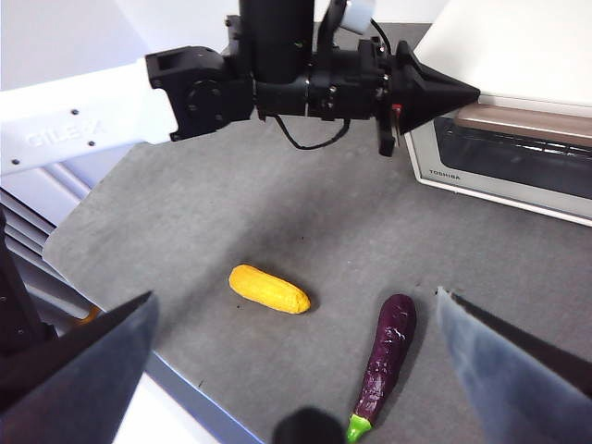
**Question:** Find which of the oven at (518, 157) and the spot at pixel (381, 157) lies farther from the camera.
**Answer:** The farther one is the spot at pixel (381, 157).

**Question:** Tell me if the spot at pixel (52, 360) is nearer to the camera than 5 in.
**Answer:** yes

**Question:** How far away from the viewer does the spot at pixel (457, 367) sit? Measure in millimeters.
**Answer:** 102 mm, roughly.

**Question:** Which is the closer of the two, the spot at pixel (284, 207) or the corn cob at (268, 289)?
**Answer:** Going with the corn cob at (268, 289).

